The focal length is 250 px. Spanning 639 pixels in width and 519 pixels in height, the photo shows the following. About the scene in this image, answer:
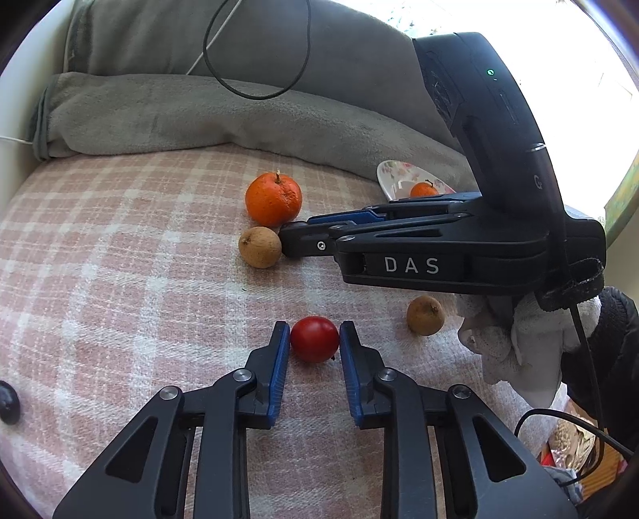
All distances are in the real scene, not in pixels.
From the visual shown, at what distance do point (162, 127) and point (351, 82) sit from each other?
214 millimetres

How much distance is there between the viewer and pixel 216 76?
0.165m

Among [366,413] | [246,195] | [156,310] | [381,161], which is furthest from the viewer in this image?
[381,161]

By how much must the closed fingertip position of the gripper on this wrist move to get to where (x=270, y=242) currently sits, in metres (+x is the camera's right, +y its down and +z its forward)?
(-0.026, -0.048, 0.013)

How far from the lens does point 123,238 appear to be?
0.415 ft

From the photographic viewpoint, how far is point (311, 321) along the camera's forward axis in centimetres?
12.2

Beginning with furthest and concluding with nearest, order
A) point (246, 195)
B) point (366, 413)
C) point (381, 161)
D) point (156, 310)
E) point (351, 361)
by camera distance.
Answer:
point (381, 161), point (246, 195), point (156, 310), point (351, 361), point (366, 413)

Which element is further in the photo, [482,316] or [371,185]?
[371,185]

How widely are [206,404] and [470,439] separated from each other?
3.24 inches

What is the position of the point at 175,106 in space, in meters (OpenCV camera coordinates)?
(-0.137, -0.157, 0.175)

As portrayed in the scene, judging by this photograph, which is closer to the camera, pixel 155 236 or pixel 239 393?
pixel 239 393

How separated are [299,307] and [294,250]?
3.6 cm

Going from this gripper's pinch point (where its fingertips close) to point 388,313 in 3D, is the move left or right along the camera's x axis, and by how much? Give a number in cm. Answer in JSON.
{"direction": "right", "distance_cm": 5.2}

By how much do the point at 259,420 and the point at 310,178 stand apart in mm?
227

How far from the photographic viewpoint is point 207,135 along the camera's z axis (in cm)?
20.6

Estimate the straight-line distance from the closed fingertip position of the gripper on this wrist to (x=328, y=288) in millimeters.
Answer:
39

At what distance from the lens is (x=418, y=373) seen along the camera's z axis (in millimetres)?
140

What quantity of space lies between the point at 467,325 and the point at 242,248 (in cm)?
14.5

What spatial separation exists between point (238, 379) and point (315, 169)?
0.235 meters

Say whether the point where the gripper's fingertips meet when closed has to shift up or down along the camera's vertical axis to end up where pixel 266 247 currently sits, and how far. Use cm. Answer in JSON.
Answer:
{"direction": "up", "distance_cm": 4.5}

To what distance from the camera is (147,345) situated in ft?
0.322

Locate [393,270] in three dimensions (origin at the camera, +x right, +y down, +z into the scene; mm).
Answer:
(28, 2, 84)

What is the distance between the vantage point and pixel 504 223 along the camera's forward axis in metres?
0.067

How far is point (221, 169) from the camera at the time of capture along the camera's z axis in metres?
0.201

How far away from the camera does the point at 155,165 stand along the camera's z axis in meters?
0.178

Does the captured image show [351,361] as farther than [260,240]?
No

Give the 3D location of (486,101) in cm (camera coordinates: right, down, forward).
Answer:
(6.0, -5.8, 5.6)
